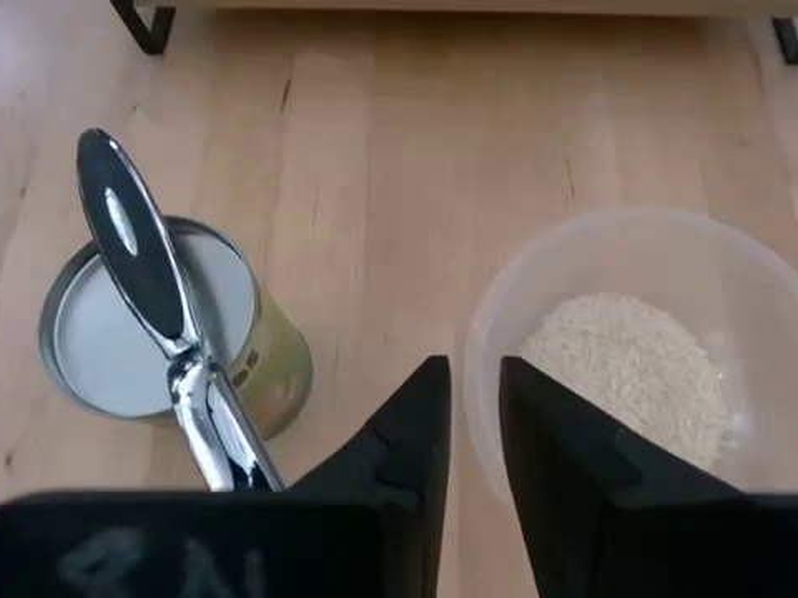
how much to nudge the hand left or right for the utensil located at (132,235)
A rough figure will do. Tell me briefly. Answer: 0.10m left, approximately.
